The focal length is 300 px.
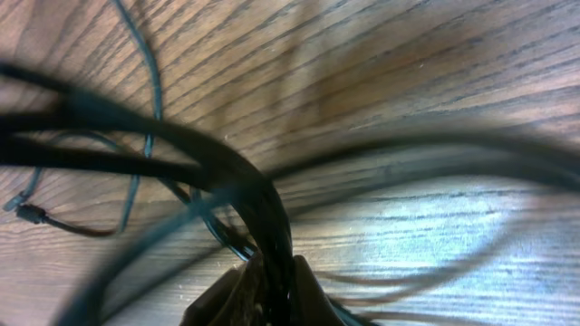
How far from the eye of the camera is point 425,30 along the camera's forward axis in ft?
0.329

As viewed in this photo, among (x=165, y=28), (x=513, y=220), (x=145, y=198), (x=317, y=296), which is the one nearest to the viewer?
(x=317, y=296)

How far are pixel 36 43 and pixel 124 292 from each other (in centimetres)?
20.6

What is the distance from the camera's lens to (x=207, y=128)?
5.96 inches

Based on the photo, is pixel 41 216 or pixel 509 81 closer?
pixel 509 81

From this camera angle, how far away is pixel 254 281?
0.073m

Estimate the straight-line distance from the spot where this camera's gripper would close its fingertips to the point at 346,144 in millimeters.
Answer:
59

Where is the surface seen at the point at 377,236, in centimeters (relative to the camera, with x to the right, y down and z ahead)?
(4.3, 3.6, 14.0)

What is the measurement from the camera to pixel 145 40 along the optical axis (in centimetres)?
14.4

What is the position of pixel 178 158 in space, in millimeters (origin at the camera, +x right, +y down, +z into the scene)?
(-62, -2, 168)

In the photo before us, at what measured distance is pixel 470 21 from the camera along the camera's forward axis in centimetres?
9.5

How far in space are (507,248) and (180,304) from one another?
0.726 feet

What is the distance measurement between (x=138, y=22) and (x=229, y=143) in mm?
73

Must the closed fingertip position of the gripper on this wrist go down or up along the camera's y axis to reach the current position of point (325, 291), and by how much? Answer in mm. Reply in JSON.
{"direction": "down", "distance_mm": 39}

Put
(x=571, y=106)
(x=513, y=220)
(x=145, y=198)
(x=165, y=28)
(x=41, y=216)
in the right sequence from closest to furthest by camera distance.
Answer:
1. (x=571, y=106)
2. (x=513, y=220)
3. (x=165, y=28)
4. (x=145, y=198)
5. (x=41, y=216)

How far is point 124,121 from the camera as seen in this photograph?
0.564 ft

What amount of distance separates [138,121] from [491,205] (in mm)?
179

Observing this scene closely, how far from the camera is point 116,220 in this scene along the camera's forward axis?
21.7 cm

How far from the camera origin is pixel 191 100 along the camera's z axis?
0.486 feet

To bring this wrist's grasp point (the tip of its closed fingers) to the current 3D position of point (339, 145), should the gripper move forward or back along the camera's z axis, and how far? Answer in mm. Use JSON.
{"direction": "forward", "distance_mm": 34}

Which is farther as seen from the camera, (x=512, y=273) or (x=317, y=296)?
(x=512, y=273)

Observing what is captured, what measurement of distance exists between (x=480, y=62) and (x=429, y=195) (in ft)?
0.177

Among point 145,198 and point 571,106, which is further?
point 145,198

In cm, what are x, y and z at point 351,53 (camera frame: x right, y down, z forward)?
(2.4, -4.1, 11.2)

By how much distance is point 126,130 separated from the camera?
6.86 inches

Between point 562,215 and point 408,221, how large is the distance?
0.053 meters

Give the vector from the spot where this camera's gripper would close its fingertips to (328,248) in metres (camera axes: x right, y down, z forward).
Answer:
(0.022, 0.011, 0.059)
